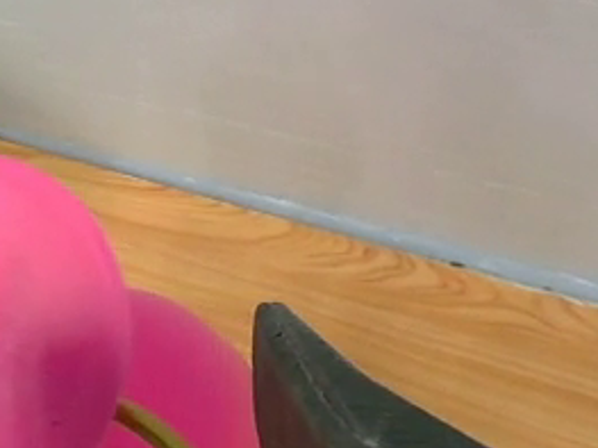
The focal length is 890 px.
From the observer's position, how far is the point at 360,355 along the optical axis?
49.7 cm

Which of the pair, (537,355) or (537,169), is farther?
(537,355)

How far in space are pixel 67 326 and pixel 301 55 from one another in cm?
25.5

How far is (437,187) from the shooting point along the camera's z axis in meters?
0.459

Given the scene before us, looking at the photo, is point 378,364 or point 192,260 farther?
point 192,260

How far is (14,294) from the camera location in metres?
0.157

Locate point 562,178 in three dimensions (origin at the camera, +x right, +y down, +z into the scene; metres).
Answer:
(0.114, -0.020, 0.414)

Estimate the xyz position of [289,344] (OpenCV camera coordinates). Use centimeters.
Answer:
(-0.2, 1.6, 12.3)

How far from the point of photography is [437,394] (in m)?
0.486

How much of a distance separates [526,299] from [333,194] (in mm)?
117

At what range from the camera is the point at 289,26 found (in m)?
0.372

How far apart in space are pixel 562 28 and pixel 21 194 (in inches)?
8.83

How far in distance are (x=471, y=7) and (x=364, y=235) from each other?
216mm

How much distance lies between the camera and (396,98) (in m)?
0.397

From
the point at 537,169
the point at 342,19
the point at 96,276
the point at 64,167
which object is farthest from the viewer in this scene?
the point at 64,167

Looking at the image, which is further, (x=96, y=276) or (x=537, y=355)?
(x=537, y=355)

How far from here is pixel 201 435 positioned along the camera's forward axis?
244 mm

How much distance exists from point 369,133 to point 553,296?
0.149 meters

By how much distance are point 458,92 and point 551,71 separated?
0.041m

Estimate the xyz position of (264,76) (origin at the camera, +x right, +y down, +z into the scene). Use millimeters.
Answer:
(-17, -69, 414)

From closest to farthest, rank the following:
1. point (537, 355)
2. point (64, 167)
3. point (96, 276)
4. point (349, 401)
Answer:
point (349, 401) → point (96, 276) → point (537, 355) → point (64, 167)

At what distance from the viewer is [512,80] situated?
360 mm

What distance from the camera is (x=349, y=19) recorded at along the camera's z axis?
35.6 centimetres
